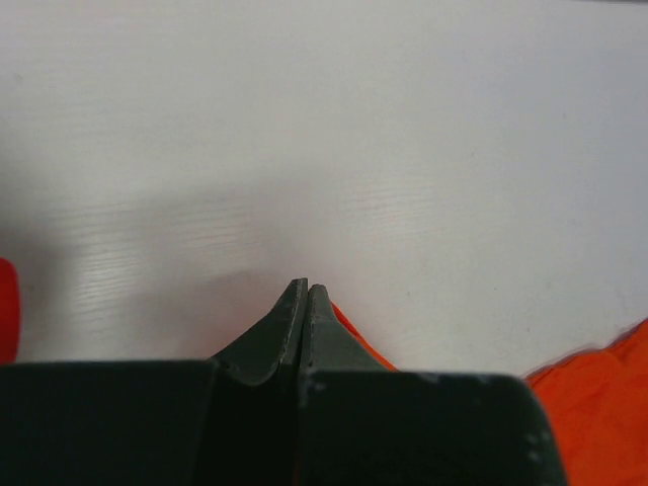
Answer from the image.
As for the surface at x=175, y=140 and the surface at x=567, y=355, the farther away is the surface at x=567, y=355.
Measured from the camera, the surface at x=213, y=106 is 20.7 cm away.
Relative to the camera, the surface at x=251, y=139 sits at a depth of 21.4 cm.
